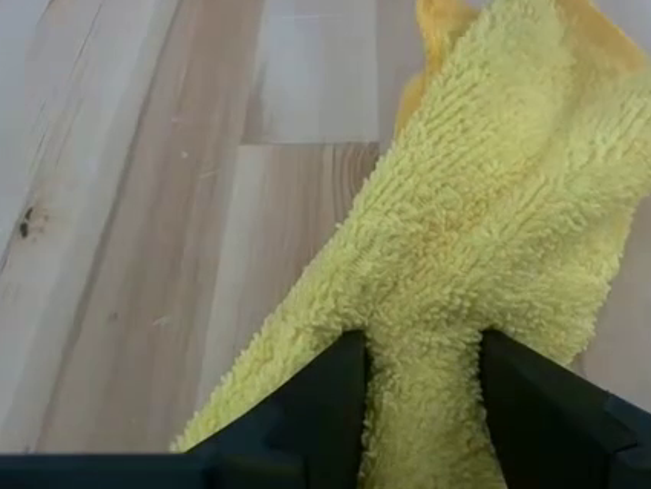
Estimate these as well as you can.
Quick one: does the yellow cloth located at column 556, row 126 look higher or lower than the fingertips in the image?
higher
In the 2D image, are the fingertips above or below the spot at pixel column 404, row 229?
below
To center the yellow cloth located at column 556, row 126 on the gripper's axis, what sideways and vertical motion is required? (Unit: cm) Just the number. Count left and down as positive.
[-3.5, -4.7]
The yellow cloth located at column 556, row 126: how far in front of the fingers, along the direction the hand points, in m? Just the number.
0.028
